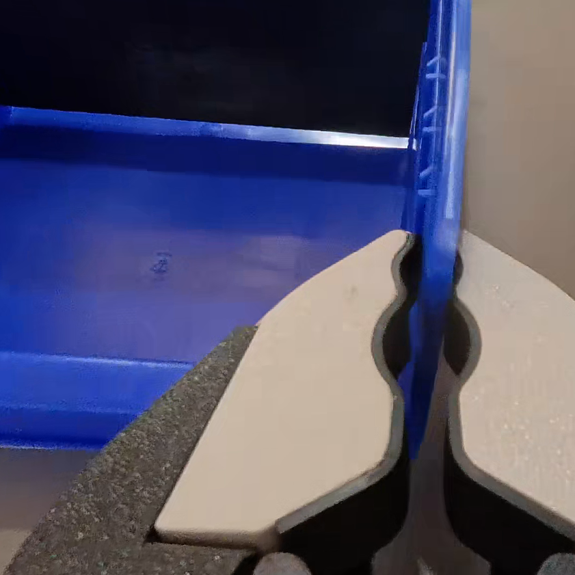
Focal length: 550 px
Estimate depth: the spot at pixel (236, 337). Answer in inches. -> 3.9 inches
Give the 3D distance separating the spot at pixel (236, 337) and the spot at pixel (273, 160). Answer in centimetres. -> 16.5 centimetres
